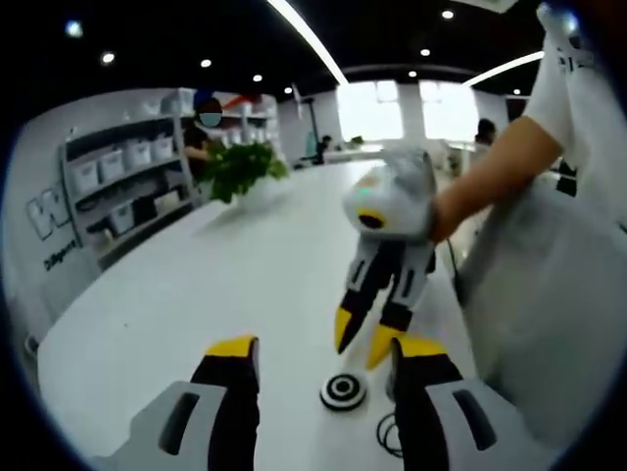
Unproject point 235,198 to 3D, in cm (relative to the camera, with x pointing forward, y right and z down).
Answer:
(109.5, -48.0, -24.2)

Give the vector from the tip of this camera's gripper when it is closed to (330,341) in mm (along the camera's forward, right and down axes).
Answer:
(119, 9, 64)

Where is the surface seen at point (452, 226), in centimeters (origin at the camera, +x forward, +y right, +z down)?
(21.5, 15.8, -1.9)

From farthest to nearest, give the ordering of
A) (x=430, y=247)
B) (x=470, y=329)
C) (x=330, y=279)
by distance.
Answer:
(x=330, y=279)
(x=470, y=329)
(x=430, y=247)

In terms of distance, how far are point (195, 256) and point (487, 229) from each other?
2.167 feet

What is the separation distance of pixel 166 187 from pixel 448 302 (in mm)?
3050

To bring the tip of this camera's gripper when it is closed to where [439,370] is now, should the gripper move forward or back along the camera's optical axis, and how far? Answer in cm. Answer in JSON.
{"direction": "back", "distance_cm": 5.2}

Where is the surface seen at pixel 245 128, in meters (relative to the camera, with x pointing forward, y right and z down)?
(3.008, -1.277, -1.923)

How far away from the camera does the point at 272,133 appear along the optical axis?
4044 millimetres

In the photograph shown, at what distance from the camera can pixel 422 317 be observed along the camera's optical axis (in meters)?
0.239

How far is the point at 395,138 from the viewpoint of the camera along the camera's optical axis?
4356mm

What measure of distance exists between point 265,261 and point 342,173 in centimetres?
96.1

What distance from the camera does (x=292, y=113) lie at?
4.436 meters

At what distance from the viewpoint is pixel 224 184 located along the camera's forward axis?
27.78 inches

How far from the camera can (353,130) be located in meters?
4.551

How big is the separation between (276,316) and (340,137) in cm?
523.8

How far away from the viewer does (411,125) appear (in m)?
4.101

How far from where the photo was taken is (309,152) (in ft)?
6.694

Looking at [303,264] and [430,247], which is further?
[303,264]

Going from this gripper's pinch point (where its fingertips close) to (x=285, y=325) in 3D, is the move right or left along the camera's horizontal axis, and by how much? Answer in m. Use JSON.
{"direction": "left", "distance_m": 0.052}

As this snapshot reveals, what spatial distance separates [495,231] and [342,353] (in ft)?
0.866

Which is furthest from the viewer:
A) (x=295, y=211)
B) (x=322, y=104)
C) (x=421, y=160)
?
(x=322, y=104)

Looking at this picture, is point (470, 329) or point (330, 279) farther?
point (330, 279)

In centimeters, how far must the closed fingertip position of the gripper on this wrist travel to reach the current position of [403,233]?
11.0

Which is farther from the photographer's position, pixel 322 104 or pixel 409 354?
pixel 322 104

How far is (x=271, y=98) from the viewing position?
3.943 metres

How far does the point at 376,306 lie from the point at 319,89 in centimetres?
563.5
